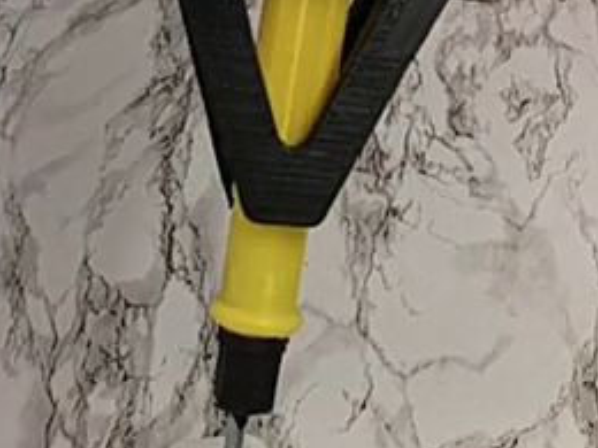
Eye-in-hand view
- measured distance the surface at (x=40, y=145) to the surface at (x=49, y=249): 81 millimeters
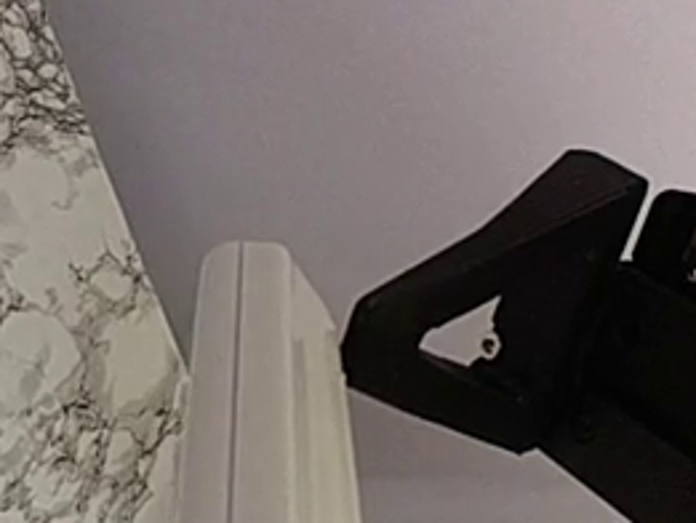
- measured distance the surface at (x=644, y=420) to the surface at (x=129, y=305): 453 millimeters
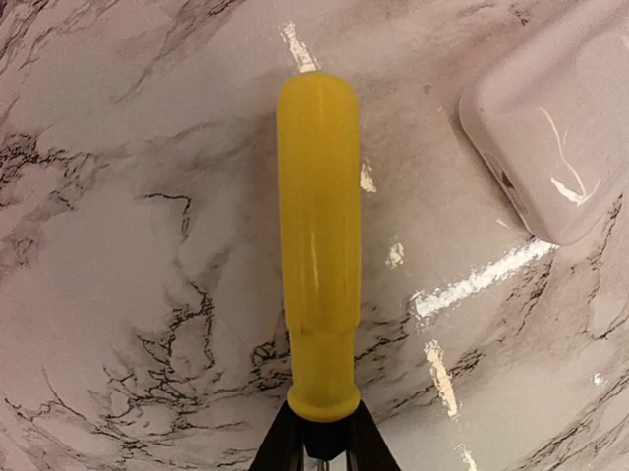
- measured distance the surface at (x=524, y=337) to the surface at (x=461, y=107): 72 millimeters
